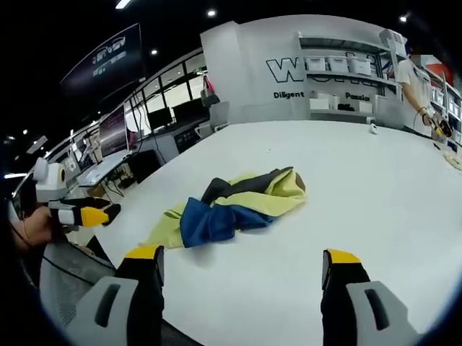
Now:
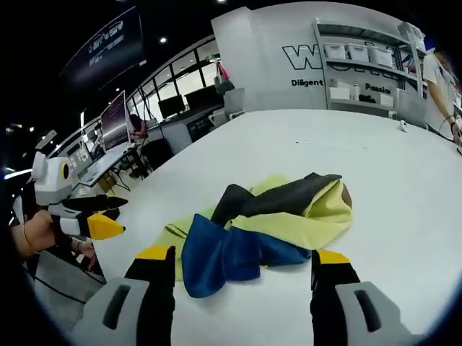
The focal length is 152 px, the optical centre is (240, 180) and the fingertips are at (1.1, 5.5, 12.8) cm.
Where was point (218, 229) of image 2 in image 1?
[205, 207]
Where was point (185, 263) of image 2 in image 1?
[183, 226]
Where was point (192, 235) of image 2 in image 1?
[187, 211]
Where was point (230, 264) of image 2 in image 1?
[214, 229]
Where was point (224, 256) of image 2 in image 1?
[210, 223]
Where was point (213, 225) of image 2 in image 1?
[202, 204]
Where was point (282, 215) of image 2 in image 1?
[249, 193]
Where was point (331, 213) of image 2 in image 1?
[288, 194]
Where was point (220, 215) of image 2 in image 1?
[207, 197]
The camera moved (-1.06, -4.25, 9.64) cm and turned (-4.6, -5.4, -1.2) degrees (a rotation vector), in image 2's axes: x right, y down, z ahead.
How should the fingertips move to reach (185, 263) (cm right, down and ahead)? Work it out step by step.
Match in image 1: (183, 226)
Lens distortion: too large to triangulate
Depth by eye ≈ 15.4 cm
Right of the camera ≈ -6.5 cm
Down from the camera ≈ 9.9 cm
Offset = (right, down, depth) - fingertips = (-6.5, 9.9, 15.4) - (1.1, 5.5, 12.8) = (-7.6, 4.4, 2.6) cm
Between the fingers? no
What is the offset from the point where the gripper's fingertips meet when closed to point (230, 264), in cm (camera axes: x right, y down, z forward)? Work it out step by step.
Match in image 1: (214, 229)
Lens distortion: too large to triangulate
Depth by eye ≈ 17.3 cm
Right of the camera ≈ -1.2 cm
Down from the camera ≈ 10.7 cm
Offset = (right, down, depth) - fingertips = (-1.2, 10.7, 17.3) - (1.1, 5.5, 12.8) = (-2.3, 5.2, 4.5) cm
Between the fingers? no
